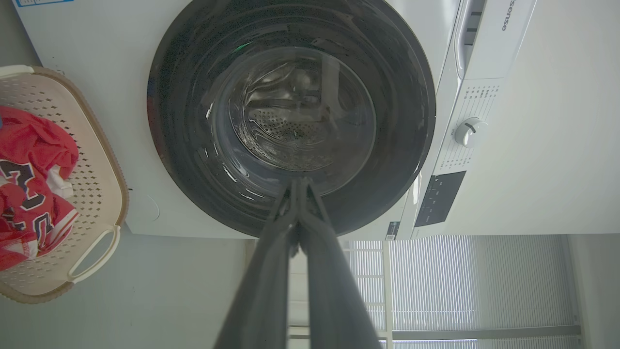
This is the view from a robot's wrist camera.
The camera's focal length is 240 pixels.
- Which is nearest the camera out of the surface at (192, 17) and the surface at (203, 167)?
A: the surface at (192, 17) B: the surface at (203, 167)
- A
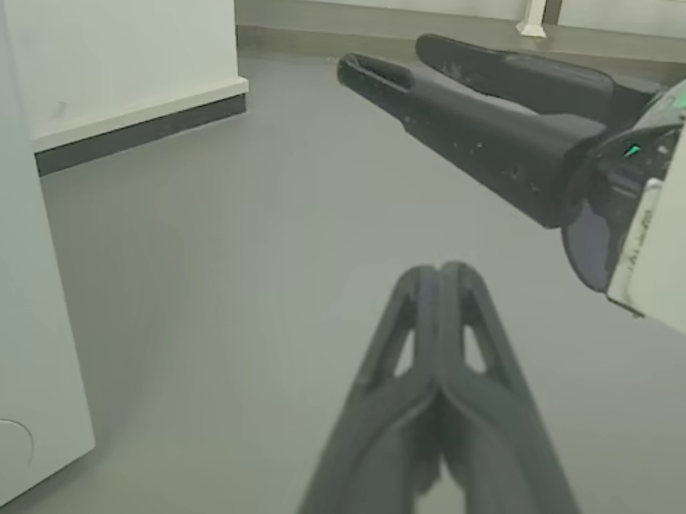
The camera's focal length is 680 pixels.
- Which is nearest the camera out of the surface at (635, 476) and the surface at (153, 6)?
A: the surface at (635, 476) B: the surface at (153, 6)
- A
